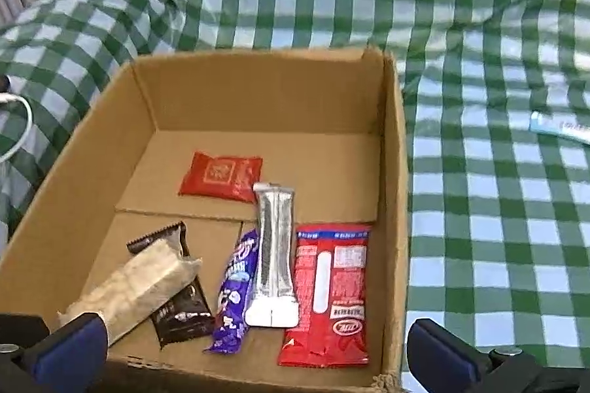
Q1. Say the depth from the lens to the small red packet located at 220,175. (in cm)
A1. around 48.3 centimetres

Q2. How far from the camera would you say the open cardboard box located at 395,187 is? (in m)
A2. around 0.332 metres

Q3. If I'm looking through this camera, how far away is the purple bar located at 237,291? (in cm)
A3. around 37.0 centimetres

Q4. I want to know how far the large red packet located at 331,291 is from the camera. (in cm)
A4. around 37.4 centimetres

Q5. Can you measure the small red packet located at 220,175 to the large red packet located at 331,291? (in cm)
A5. around 17.3 centimetres

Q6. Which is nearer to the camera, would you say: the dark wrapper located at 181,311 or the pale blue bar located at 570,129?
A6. the dark wrapper

